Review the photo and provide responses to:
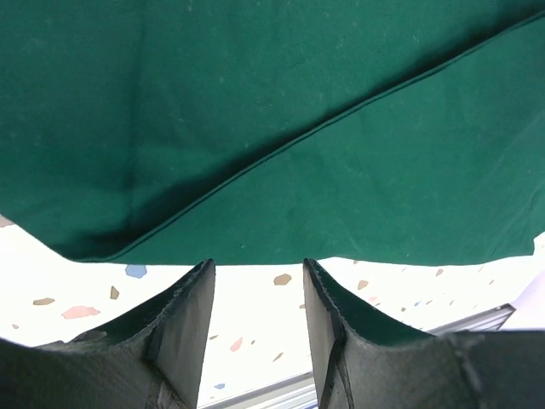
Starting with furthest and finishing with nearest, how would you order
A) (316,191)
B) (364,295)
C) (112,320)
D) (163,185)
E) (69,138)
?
1. (364,295)
2. (316,191)
3. (163,185)
4. (69,138)
5. (112,320)

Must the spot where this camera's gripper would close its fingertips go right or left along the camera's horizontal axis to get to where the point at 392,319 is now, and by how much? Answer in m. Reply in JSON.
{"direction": "right", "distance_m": 0.036}

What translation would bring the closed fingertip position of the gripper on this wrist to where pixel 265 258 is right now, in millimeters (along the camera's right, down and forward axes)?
(-2, 14, 104)

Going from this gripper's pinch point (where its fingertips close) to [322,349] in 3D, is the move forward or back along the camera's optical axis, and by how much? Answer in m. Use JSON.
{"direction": "back", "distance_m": 0.058}

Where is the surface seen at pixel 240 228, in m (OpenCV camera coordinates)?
(-0.025, 0.014, 0.222)

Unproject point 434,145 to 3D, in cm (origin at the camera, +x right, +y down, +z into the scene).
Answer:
(12.1, -4.8, 25.5)

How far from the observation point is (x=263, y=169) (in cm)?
20.3

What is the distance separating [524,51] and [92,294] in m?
0.349

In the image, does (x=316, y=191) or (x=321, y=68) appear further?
(x=316, y=191)

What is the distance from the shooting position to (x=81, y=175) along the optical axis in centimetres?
15.5

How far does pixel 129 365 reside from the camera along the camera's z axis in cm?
5.6

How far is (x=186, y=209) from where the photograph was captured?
0.188 metres

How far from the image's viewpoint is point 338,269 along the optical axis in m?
0.314

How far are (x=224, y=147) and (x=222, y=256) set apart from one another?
8.2 cm

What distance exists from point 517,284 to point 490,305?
0.074m

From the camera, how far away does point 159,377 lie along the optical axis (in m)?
0.071

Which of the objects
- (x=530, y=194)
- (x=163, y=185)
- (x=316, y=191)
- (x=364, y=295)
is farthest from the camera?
(x=530, y=194)

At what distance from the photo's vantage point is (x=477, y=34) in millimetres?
224

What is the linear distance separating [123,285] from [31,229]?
0.064 m

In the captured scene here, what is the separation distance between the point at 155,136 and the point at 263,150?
0.204 ft

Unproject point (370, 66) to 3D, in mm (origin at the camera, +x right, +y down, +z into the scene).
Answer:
(56, -84, 198)

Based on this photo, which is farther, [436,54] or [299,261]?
[299,261]

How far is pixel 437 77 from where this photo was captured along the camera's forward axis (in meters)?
0.223

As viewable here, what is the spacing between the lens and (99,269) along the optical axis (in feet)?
0.621

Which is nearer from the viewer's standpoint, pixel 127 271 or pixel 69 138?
pixel 69 138

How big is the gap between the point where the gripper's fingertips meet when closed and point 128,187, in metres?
0.080

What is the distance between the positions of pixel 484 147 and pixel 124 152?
284mm
